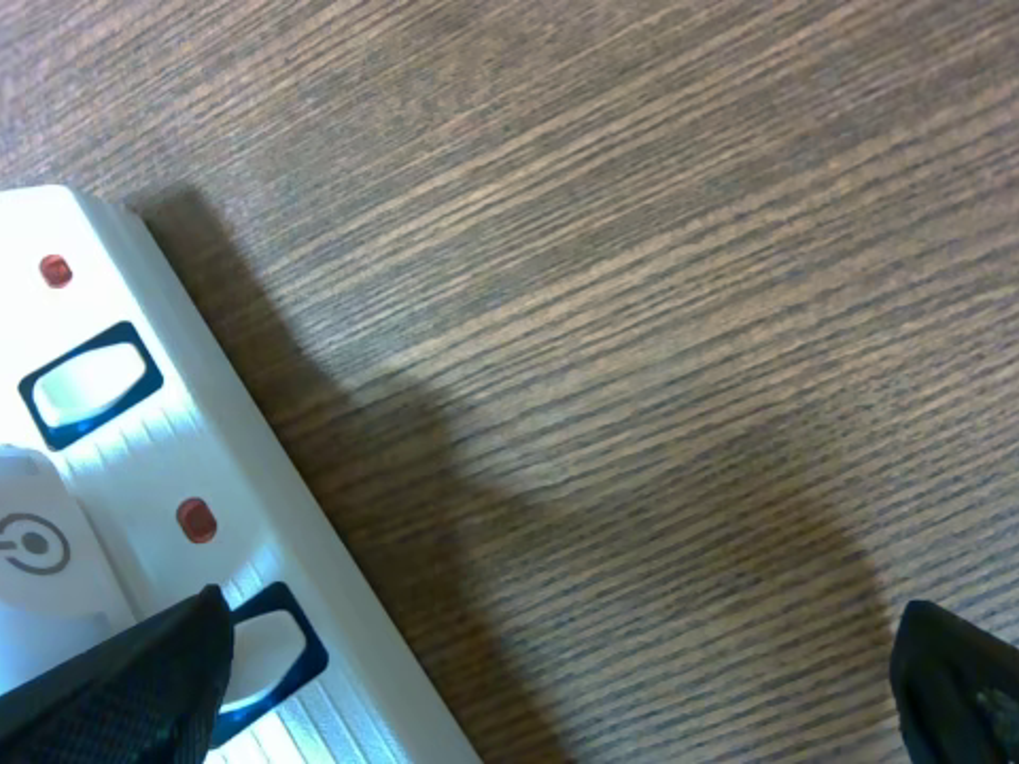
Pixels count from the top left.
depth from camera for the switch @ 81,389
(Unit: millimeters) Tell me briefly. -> The camera sees the switch @ 81,389 at a depth of 114 mm.
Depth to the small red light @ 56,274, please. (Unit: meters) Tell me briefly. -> Along the camera's viewing axis, the small red light @ 56,274 is 0.121 m out.
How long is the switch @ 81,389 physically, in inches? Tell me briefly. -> The real-world length of the switch @ 81,389 comes to approximately 0.7 in.
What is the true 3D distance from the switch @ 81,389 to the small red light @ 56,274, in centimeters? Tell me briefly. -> A string stretched from the switch @ 81,389 to the small red light @ 56,274 would measure 2.4 cm.
